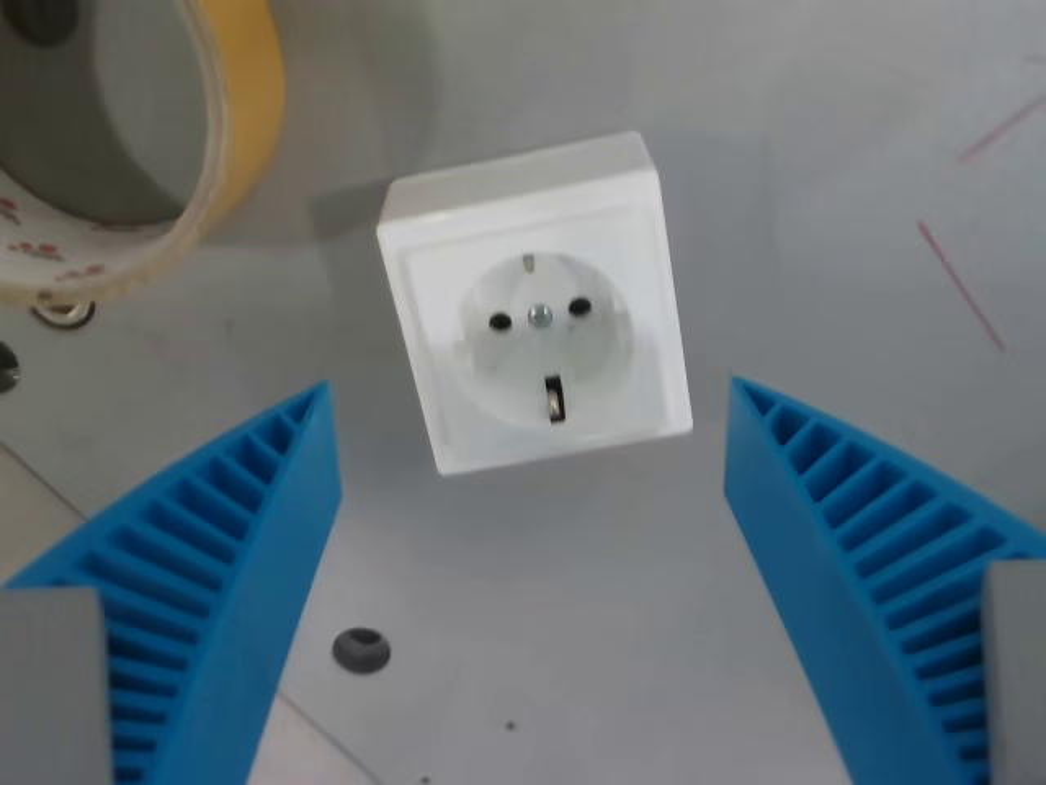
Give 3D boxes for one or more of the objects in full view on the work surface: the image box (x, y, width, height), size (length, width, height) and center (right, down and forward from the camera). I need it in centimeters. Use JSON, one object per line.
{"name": "white power socket", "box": [378, 134, 313, 340], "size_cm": [6.3, 6.0, 4.9], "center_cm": [0.4, -2.3, 23.9]}

